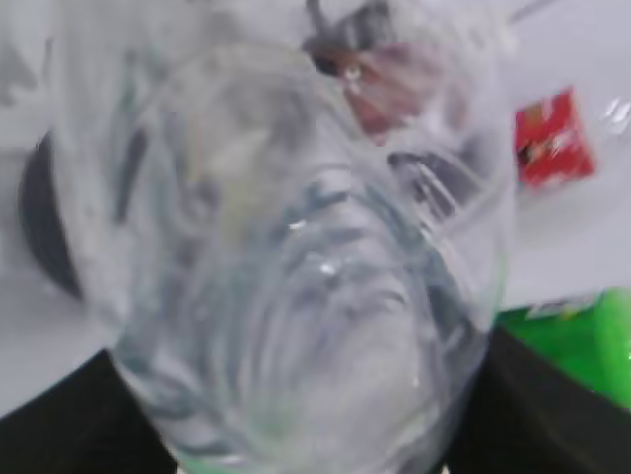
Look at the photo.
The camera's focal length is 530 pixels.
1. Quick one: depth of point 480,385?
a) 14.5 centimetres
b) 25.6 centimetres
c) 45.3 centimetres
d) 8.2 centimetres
d)
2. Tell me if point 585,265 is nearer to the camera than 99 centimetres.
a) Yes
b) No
a)
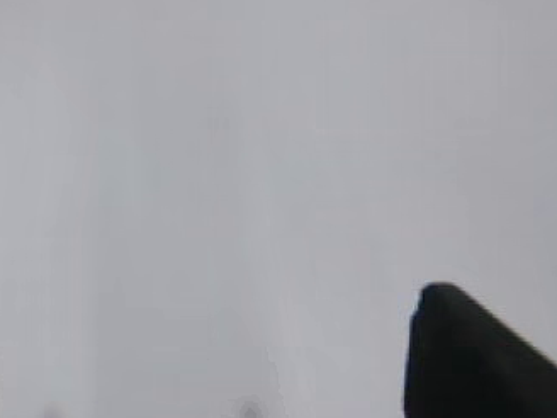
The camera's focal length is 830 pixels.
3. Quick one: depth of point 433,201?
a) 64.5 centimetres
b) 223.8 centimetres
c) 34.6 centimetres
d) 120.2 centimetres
c)
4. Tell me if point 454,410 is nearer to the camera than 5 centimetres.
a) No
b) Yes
a)
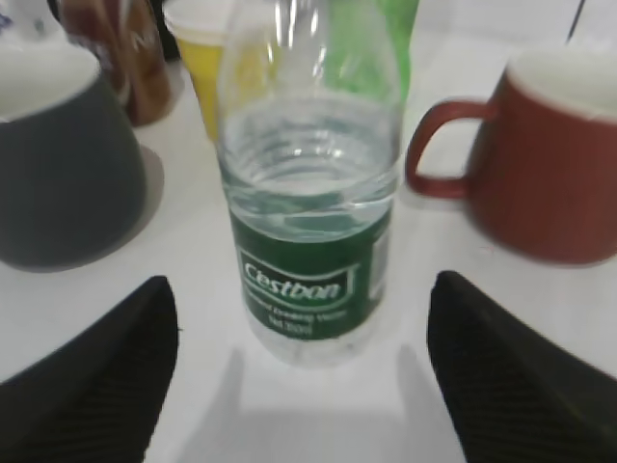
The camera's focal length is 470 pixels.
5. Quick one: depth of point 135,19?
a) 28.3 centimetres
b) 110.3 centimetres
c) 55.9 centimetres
a)
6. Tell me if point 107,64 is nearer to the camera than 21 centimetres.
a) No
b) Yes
a)
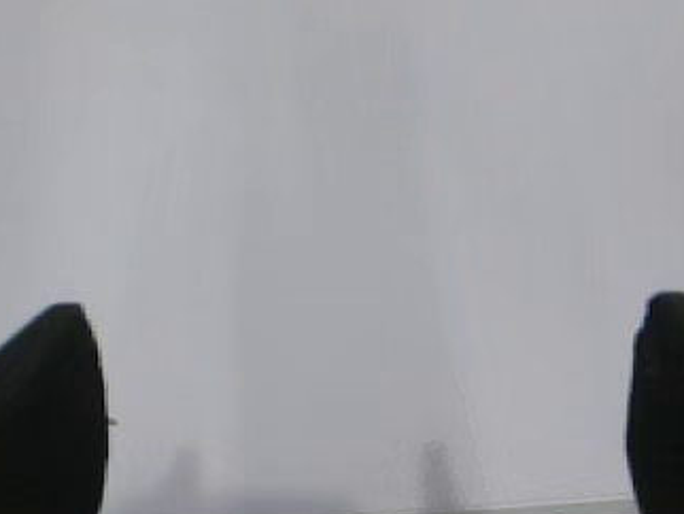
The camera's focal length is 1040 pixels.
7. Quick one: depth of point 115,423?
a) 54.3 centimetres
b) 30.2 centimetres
b)
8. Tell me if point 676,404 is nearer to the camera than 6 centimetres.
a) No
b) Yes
a)
